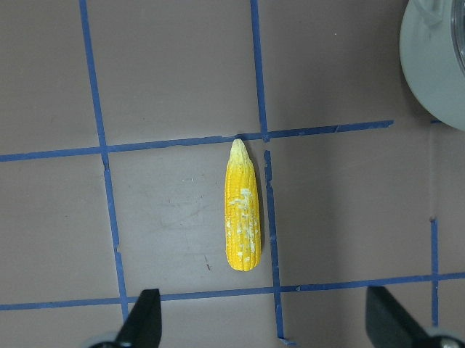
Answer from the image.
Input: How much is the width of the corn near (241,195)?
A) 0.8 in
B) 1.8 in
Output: B
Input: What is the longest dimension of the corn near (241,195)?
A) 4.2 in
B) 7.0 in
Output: B
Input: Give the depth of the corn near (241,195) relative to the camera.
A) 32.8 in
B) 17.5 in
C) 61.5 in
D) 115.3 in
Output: B
